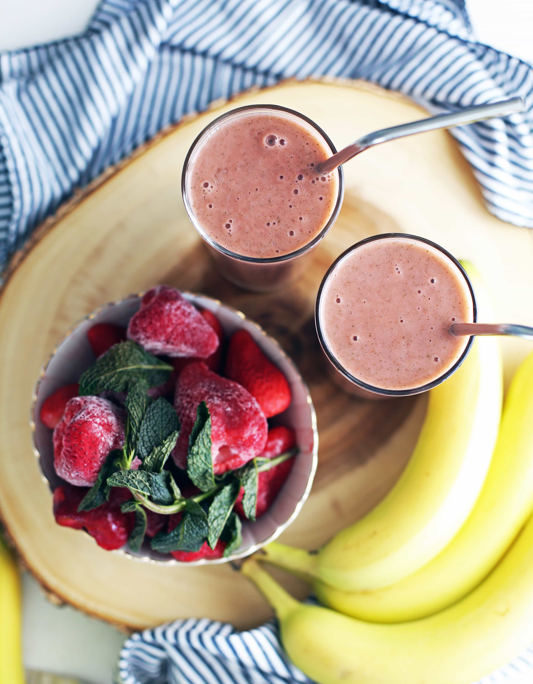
Query: Roughly how far is the banana at [419, 485] from the bowl of frozen strawberries at [173, 431] in the actual scene? I need it in centimeters. Reply in plain English.
Result: The real-world distance between the banana at [419, 485] and the bowl of frozen strawberries at [173, 431] is approximately 13.6 centimeters.
Query: Give me the depth of the banana at [419, 485]. I need it in centimeters. Reply in plain English.
Result: The z-distance from the camera to the banana at [419, 485] is 40.2 centimeters.
Query: Please give distance of the smoothie glass at [254, 264] from the mint sprig at [155, 455]. I need it in centimeters. Reply in plain English.
Result: Between the smoothie glass at [254, 264] and the mint sprig at [155, 455], the distance is 11.0 centimeters.
Query: Let me know whether the mint sprig at [155, 455] is farther from the camera than 59 centimeters. Answer yes or no.
Result: no
Query: For this image, is the glass of pink smoothie at [261, 192] less than 20 centimeters away from the camera? Answer yes or no.
Result: no
Query: How far is the spot at [159, 84] to the glass of pink smoothie at [261, 192]? I need it in centimeters. Reply in plain English.
Result: As the crow flies, the spot at [159, 84] to the glass of pink smoothie at [261, 192] is 16.2 centimeters.
